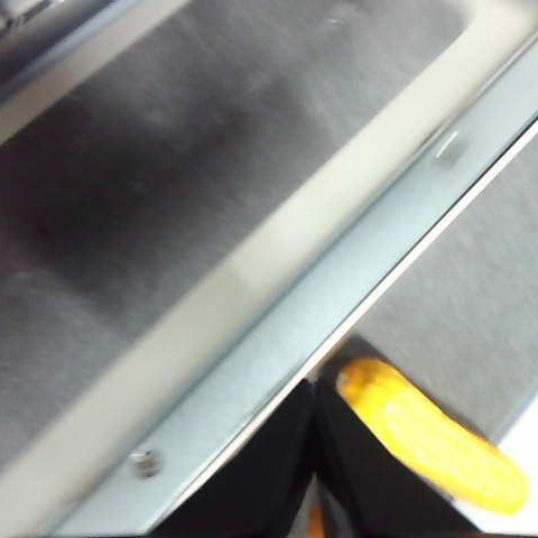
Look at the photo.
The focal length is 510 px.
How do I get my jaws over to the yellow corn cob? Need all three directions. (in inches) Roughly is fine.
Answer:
Right by 2 inches; down by 4 inches; forward by 4 inches
